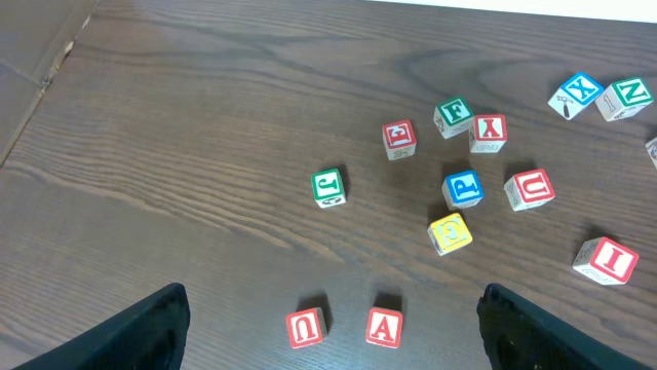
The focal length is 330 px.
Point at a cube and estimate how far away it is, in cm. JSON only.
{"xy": [626, 97], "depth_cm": 33.0}
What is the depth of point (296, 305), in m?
0.35
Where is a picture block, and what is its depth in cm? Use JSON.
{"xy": [400, 142], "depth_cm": 35.4}
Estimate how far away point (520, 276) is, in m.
0.32
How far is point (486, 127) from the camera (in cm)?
34.4
